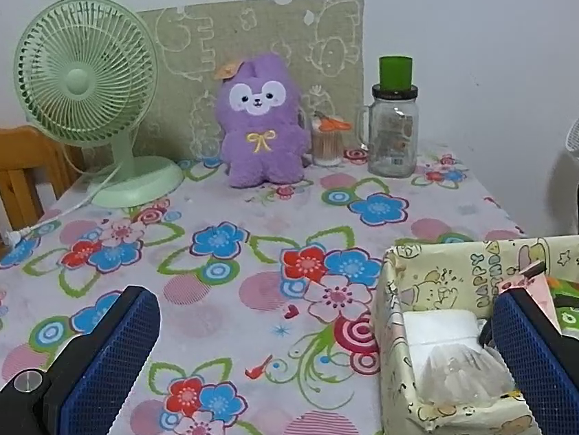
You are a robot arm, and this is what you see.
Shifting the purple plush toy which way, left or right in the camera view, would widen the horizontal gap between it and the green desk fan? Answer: right
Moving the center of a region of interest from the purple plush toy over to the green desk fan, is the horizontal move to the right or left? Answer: left
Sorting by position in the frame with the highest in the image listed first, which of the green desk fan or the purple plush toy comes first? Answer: the green desk fan
